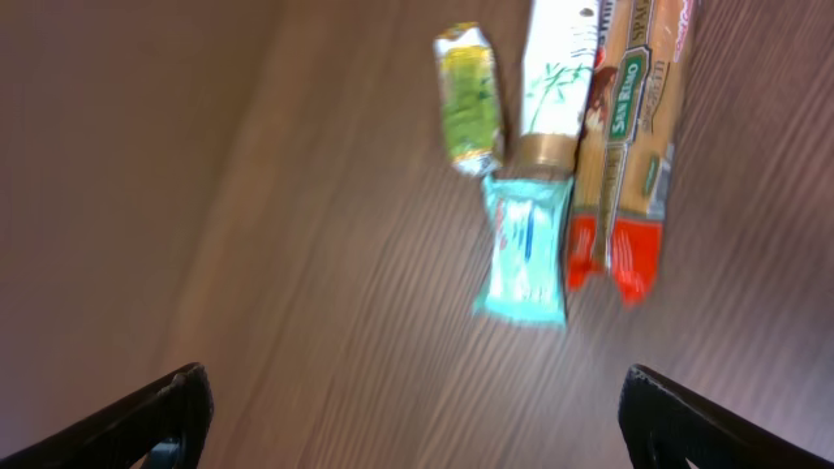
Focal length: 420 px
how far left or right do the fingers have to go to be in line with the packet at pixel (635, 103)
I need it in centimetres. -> 16.5 right
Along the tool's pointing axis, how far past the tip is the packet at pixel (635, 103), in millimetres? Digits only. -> 258
